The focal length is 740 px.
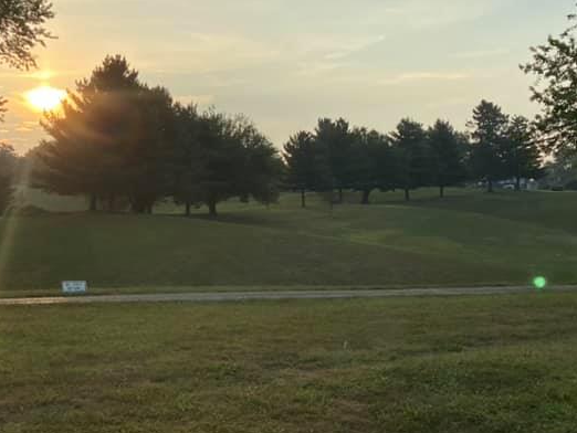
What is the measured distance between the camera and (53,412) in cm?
622

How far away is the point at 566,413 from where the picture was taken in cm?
637

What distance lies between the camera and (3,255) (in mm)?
38120

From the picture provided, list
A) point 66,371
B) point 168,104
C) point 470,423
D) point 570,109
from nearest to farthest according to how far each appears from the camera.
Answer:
point 470,423
point 66,371
point 570,109
point 168,104

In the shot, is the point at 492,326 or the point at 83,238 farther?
the point at 83,238

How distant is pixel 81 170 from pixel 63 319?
45.7 meters

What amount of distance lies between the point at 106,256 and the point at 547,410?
1339 inches

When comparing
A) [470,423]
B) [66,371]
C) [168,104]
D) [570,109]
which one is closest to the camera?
[470,423]

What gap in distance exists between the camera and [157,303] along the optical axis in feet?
44.9

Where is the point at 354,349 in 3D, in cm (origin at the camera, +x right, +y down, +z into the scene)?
(78, 158, 885)

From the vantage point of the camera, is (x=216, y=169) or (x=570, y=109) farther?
(x=216, y=169)

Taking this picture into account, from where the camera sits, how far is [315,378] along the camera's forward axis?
7.38 m

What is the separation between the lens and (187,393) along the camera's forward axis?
681 cm

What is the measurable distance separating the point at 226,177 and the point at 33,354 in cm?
5715

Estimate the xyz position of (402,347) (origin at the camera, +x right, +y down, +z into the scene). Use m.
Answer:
(1.39, 1.58, 9.01)

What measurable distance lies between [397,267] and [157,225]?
57.4ft

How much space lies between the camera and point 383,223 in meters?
65.7

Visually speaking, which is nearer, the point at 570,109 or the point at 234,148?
the point at 570,109

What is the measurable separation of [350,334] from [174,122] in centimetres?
5061

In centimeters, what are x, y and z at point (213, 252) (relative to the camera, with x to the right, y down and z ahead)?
(-405, 193, 4031)

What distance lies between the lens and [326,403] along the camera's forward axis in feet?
21.7

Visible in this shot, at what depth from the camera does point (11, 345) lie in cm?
888

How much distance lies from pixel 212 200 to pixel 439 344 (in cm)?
5814
